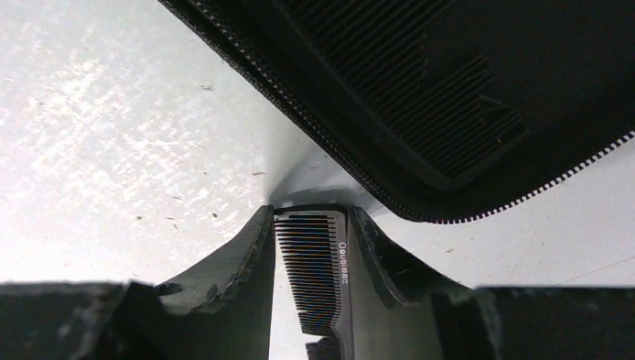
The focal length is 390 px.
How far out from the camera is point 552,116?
107 millimetres

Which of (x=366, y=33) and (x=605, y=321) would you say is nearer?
(x=605, y=321)

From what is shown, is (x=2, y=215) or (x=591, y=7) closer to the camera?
(x=591, y=7)

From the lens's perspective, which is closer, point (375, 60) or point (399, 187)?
point (375, 60)

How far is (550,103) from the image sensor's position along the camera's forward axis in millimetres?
104

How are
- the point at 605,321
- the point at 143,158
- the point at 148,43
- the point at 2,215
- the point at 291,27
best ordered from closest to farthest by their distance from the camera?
1. the point at 605,321
2. the point at 291,27
3. the point at 148,43
4. the point at 143,158
5. the point at 2,215

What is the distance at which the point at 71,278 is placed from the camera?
18.6 cm

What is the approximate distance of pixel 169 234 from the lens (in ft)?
0.53

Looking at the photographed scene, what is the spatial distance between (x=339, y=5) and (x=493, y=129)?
55mm

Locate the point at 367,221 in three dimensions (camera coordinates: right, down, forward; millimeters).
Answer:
(15, 13, 122)

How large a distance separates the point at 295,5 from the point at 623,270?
0.596 feet

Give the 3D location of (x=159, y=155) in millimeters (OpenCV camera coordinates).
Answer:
(-54, -8, 133)

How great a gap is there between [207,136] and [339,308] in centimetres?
10.5

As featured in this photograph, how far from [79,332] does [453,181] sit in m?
0.10

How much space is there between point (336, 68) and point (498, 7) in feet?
0.13

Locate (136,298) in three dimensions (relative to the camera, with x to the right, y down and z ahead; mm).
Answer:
(-16, 10, 35)

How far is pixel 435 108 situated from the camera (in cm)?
10.2

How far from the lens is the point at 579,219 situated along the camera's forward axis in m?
0.15

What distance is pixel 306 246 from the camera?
0.16 metres

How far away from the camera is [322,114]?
9.8 cm

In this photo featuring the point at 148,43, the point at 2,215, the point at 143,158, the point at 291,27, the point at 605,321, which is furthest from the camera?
the point at 2,215

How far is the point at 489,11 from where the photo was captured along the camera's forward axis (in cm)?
8.8

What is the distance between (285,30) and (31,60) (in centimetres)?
7.8
